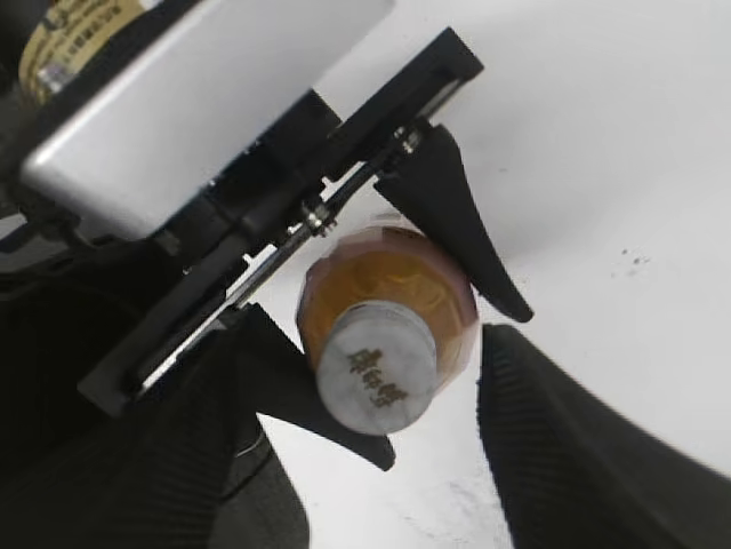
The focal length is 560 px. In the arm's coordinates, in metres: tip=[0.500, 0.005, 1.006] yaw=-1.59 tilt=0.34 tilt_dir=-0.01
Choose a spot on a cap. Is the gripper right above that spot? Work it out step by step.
Cap: pixel (377, 380)
Spot straight below the gripper: (361, 350)
Error right in the image ≈ 0.004 m
Error up in the image ≈ -0.007 m
Image right, in the arm's axes = (cos(yaw), sin(yaw)) = (cos(-1.59), sin(-1.59)) = (-0.019, -1.000)
Image up, in the arm's axes = (-sin(yaw), cos(yaw)) = (1.000, -0.019)
Move = error right × image right + error up × image up = 0.004 × (-0.019, -1.000) + (-0.007) × (1.000, -0.019) = (-0.007, -0.004) m
New position = tip + move = (0.500, 0.005) + (-0.007, -0.004) = (0.493, 0.001) m
Distance to move = √((-0.007)² + (-0.004)²) = 0.008 m
Lined up (within 0.02 m)? 0.008 < 0.02, so yes
